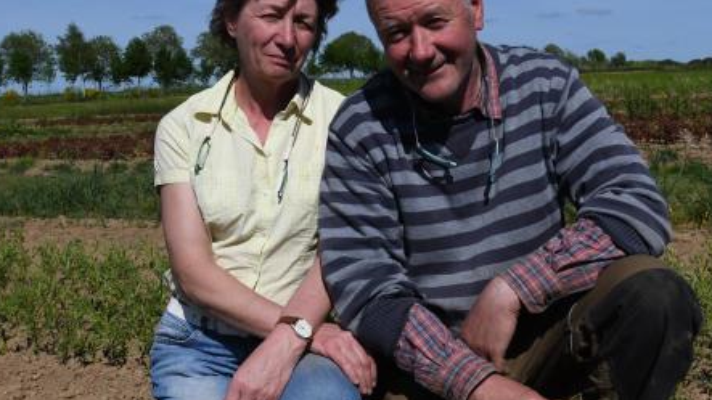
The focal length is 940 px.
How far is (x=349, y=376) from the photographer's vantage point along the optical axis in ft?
8.78

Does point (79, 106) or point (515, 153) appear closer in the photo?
point (515, 153)

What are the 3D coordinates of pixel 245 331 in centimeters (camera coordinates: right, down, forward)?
(-34, 40, 290)

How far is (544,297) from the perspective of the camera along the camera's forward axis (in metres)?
2.44

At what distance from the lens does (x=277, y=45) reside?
2937 mm

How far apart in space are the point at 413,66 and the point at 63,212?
8487 millimetres

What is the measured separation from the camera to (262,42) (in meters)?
2.93

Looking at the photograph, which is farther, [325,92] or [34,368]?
[34,368]

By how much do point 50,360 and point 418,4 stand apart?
288 centimetres

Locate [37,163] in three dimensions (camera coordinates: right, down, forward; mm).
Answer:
(-5902, -688, 17902)

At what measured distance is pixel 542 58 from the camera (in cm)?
271

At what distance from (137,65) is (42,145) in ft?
176

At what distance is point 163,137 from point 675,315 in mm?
1674

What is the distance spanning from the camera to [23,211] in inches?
416

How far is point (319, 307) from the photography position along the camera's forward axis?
2.78 meters

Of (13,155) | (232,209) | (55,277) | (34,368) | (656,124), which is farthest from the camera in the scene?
(13,155)

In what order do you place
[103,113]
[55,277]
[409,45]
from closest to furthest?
[409,45], [55,277], [103,113]

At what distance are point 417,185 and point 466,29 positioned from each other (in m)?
0.46

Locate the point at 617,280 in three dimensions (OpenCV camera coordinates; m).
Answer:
(0.67, 0.20, 2.35)

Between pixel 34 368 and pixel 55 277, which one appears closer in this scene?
pixel 34 368

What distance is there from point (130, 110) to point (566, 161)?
126 feet

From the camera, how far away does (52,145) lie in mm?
20301

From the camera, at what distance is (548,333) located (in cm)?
259
